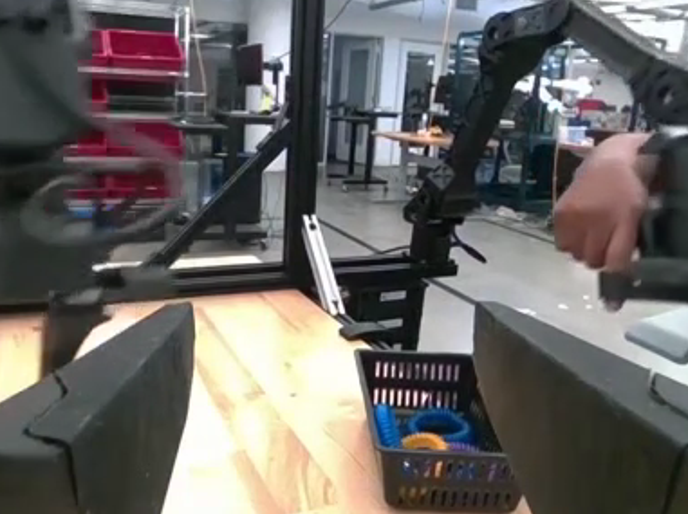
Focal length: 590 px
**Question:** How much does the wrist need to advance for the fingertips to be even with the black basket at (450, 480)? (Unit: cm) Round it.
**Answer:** 20

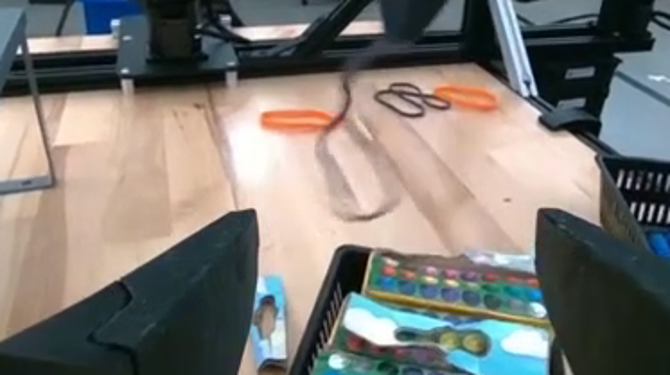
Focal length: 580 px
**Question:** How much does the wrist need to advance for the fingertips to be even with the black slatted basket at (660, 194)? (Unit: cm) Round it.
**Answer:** 29

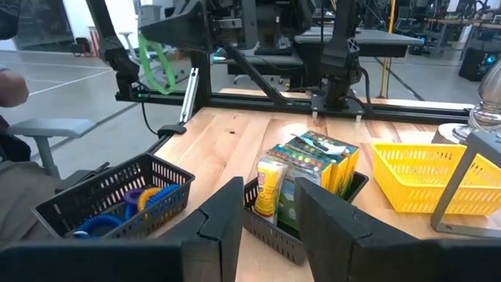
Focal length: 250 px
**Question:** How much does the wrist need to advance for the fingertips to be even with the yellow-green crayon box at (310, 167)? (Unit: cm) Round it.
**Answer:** 15

